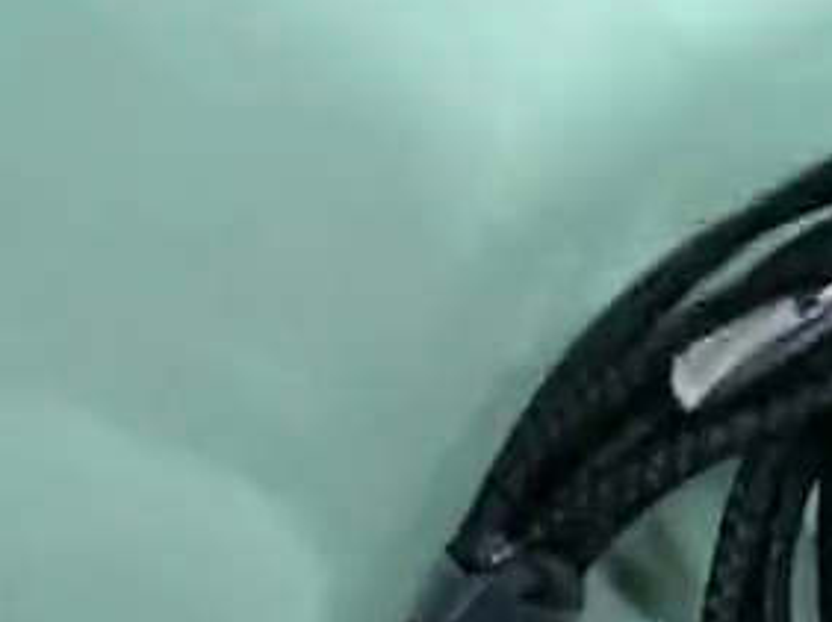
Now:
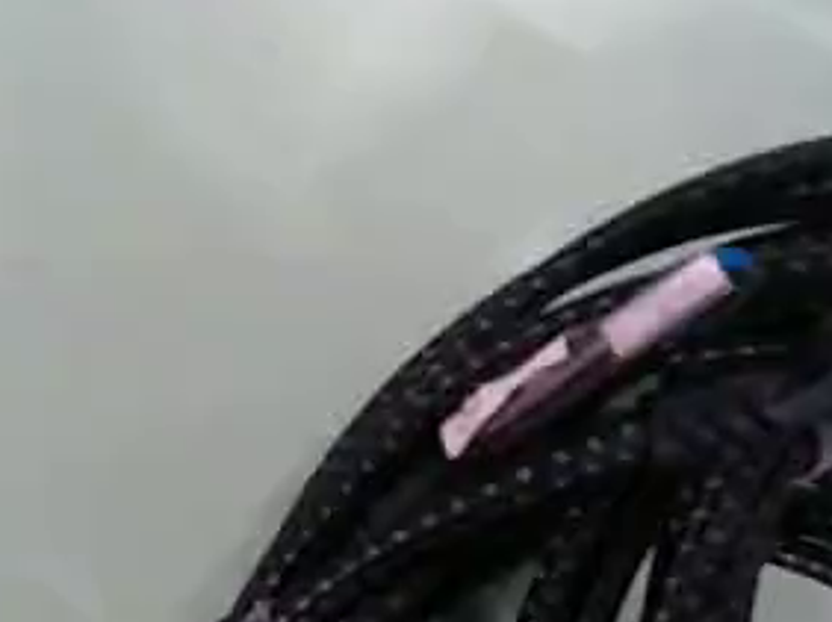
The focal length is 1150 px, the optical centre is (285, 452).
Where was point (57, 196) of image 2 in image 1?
[179, 140]
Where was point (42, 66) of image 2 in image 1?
[170, 26]
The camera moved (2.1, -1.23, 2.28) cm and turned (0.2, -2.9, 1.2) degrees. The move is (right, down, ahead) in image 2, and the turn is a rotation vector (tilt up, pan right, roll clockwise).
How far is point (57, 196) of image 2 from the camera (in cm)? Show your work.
Match in image 1: (179, 140)
Lens distortion: small
Corrected for the turn = (179, 140) rotated by (-0.2, 2.9, -1.2) degrees = (231, 147)
Disparity in x = 231 - 57 = 174 px
Pixels from centre = 231 - 285 = -54 px
Depth = (focal length * move right - pixels from centre * move ahead) / disparity = (1150 * 2.1 - (-54) * 2.28) / 174 = (2415 - (-123.12)) / 174 = 2538.12 / 174 = 14.6 cm
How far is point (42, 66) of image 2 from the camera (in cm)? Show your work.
Match in image 1: (170, 26)
Lens distortion: small
Corrected for the turn = (170, 26) rotated by (-0.2, 2.9, -1.2) degrees = (220, 34)
Disparity in x = 220 - 42 = 178 px
Pixels from centre = 220 - 285 = -65 px
Depth = (focal length * move right - pixels from centre * move ahead) / disparity = (1150 * 2.1 - (-65) * 2.28) / 178 = (2415 - (-148.2)) / 178 = 2563.2 / 178 = 14.4 cm
